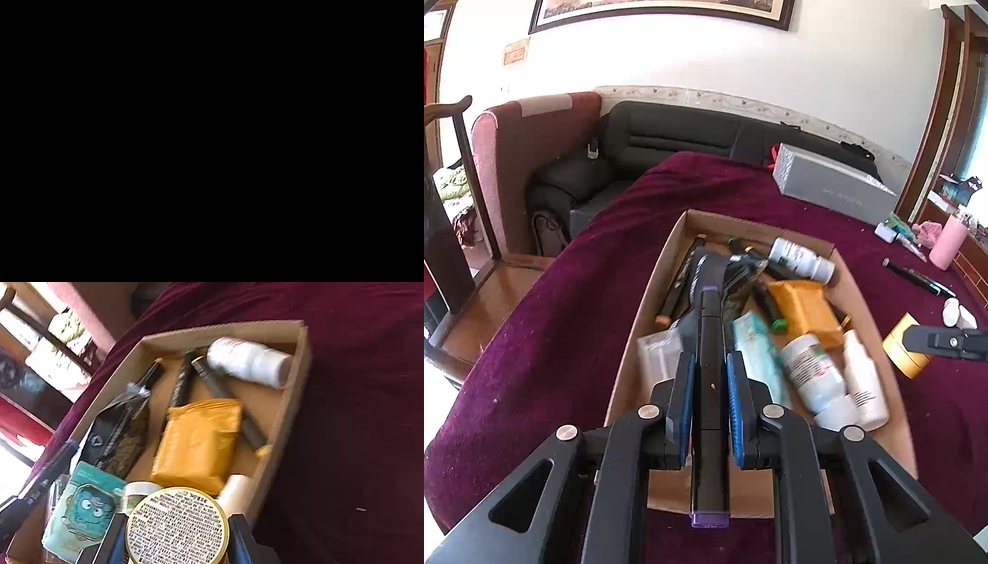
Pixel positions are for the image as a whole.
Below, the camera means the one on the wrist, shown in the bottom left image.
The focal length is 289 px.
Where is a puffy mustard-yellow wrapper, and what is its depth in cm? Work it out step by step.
Position in the image: (198, 443)
Edge pixels: (163, 435), (235, 451)
Size in the image = √((235 - 163)² + (451 - 435)²) = 74 px
Real size ≈ 5.5 cm
Depth = focal length · real size / size in the image = 289 · 5.5 / 74 = 21.5 cm
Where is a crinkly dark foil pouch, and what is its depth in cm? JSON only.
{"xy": [122, 433], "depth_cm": 25.2}
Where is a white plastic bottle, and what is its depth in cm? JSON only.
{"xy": [248, 360], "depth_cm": 22.1}
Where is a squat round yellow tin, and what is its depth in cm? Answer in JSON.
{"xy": [177, 540], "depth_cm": 10.3}
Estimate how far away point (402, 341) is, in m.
0.183
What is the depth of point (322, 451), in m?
0.182
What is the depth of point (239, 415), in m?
0.210
